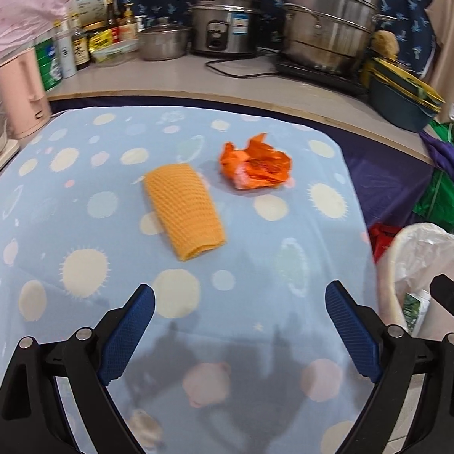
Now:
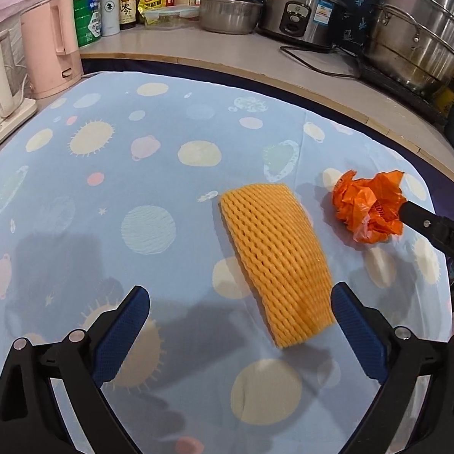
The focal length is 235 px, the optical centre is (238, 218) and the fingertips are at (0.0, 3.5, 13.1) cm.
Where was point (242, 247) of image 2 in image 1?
[155, 204]
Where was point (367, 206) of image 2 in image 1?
[240, 162]
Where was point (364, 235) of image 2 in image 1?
[243, 183]
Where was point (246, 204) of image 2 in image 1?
[156, 178]
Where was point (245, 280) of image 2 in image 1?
[159, 223]
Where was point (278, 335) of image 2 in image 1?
[180, 252]
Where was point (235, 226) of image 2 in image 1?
[150, 192]
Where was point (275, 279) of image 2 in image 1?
[172, 216]
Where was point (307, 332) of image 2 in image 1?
[197, 246]
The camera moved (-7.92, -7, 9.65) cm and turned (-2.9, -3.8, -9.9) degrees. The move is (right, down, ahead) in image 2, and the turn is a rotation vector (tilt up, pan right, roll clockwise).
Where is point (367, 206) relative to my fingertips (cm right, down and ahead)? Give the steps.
In image 1: (240, 162)
Lens distortion: too large to triangulate
Depth ≈ 18.3 cm
Right of the camera ≈ 11.3 cm
Down from the camera ≈ -1.0 cm
Offset = (right, down, depth) - fingertips = (11.3, -1.0, 18.3) - (0.0, 3.5, 13.1) = (11.3, -4.5, 5.2) cm
If I closed now, would that point be between the fingertips? no
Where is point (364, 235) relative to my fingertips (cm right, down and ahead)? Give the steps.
In image 1: (243, 183)
Lens distortion: too large to triangulate
Depth ≈ 18.8 cm
Right of the camera ≈ 11.3 cm
Down from the camera ≈ 1.6 cm
Offset = (right, down, depth) - fingertips = (11.3, 1.6, 18.8) - (0.0, 3.5, 13.1) = (11.3, -1.9, 5.7) cm
If I closed now, would that point be between the fingertips? no
